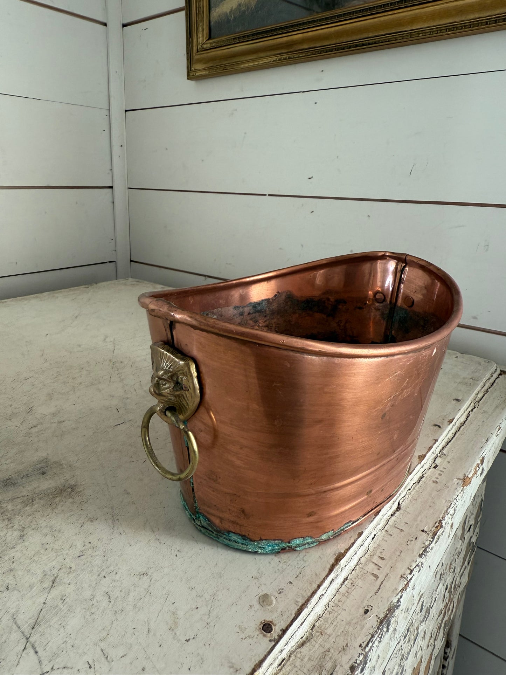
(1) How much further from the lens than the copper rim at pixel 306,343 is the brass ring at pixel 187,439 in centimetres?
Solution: approximately 6.2 cm
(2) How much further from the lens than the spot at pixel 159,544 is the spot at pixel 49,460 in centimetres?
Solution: approximately 9.8 cm
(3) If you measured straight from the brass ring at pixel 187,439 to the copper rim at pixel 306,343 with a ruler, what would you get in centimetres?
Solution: approximately 12.8 cm
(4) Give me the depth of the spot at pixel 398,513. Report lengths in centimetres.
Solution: approximately 52.6 cm
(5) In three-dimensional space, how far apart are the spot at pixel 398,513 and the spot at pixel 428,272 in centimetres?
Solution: approximately 22.5 cm
